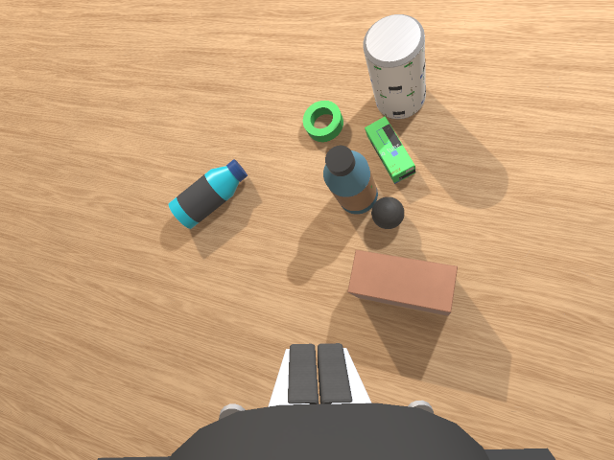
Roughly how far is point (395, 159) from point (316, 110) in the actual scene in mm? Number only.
138
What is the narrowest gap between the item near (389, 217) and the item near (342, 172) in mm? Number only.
6
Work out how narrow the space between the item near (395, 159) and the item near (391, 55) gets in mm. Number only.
10
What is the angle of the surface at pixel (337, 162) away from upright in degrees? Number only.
90
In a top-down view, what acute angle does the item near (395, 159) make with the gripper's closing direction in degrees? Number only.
67
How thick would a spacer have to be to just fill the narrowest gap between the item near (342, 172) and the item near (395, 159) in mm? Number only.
22
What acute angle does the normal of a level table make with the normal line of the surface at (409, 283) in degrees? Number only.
0
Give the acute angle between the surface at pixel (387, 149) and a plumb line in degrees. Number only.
90
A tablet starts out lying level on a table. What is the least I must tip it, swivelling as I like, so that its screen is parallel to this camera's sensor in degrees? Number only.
22
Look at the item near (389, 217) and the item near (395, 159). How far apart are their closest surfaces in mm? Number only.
25
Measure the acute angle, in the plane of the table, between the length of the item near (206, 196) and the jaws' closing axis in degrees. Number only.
34
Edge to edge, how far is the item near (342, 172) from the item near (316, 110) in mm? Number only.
65
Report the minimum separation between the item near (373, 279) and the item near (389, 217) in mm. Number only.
40
